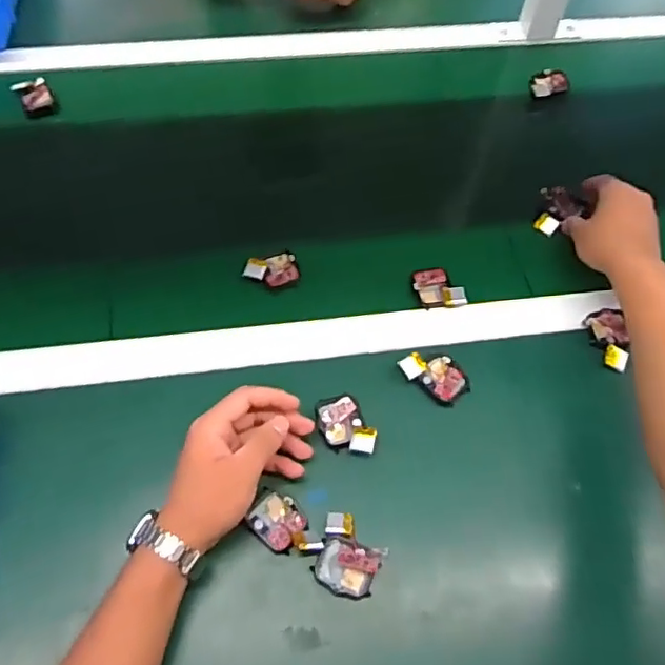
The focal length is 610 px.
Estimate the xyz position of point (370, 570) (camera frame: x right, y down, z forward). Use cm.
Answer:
(2.9, 17.7, 45.6)

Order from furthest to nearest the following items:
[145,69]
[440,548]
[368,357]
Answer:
[145,69] → [368,357] → [440,548]

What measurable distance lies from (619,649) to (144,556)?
345 mm

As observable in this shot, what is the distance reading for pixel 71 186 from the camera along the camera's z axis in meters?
0.72

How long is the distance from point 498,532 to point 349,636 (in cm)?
13.8

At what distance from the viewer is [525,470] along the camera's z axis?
1.663ft

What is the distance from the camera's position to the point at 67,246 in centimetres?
72.3

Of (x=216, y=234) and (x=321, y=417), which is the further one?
(x=216, y=234)

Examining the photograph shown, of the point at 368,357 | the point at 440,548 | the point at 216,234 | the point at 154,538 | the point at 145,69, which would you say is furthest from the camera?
the point at 216,234

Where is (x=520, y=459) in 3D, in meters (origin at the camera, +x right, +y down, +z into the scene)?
(0.156, 0.105, 0.511)

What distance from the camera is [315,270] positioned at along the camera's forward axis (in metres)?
0.63

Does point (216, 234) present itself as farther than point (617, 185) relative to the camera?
Yes

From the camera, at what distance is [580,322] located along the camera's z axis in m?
0.58

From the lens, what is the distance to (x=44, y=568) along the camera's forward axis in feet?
1.56

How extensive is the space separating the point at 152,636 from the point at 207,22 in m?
0.80

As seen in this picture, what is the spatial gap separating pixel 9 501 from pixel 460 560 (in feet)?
1.16

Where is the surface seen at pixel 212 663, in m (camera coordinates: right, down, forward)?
(-0.086, 0.236, 0.438)

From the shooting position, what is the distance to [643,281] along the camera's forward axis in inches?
19.90

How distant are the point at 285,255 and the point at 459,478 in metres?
0.27

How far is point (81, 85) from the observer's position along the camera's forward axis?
724 millimetres

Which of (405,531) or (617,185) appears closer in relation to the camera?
(405,531)

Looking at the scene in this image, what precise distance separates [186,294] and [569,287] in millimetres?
376

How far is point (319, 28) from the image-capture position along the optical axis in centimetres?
86.8
